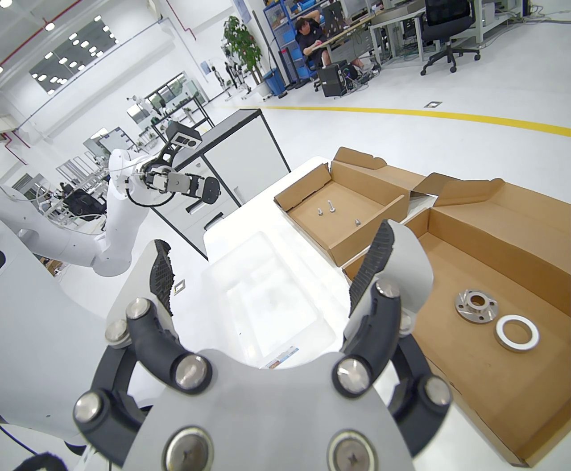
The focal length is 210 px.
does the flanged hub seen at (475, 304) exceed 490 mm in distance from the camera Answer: No
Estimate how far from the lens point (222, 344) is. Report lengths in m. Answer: 0.492 m
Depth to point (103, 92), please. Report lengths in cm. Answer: 456.0 cm
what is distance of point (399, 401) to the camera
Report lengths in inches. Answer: 2.5 in
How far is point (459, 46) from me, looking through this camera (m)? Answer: 2.478 m
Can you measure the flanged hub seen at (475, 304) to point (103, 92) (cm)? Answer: 666.9 cm
